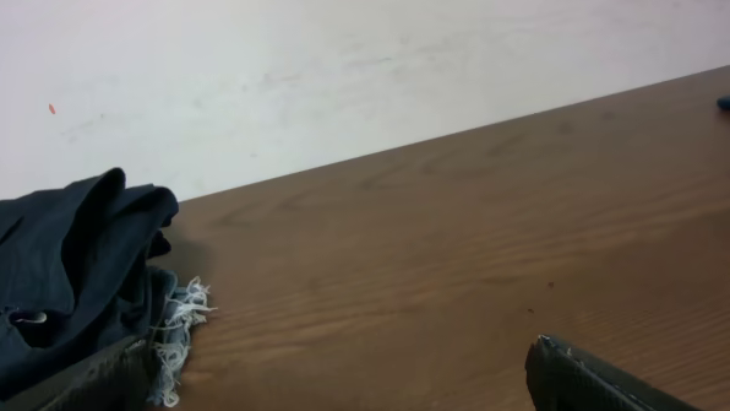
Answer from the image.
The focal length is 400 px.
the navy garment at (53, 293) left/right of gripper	left
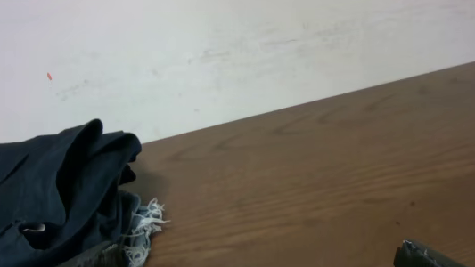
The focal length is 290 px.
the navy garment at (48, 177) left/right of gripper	left
